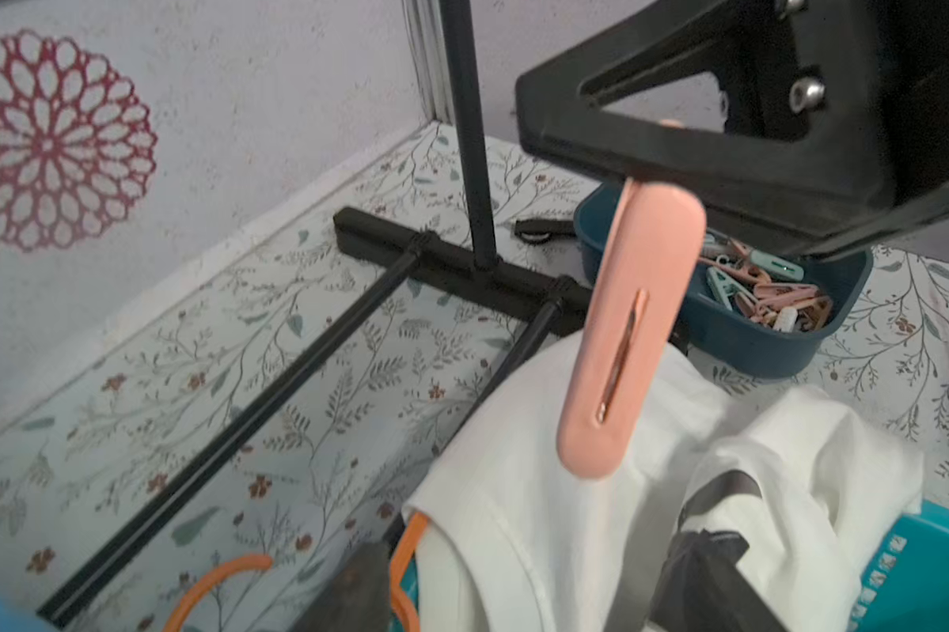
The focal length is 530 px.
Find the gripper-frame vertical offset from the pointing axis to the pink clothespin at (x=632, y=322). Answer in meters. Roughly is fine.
Up by 0.03 m.

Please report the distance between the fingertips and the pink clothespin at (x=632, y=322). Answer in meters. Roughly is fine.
0.05 m.

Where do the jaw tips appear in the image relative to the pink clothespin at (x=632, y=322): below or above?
Below.

